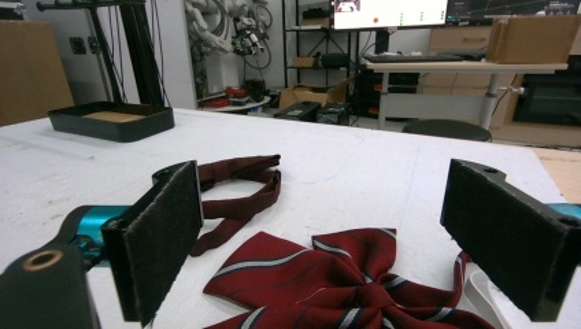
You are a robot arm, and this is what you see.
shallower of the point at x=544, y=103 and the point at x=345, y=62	The point at x=544, y=103
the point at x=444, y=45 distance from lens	2.16 m
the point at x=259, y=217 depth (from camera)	0.24 m
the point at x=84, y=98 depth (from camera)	2.12 m
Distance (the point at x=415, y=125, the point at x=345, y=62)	1.83 m
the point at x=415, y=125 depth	1.22 m
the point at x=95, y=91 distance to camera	2.05 m
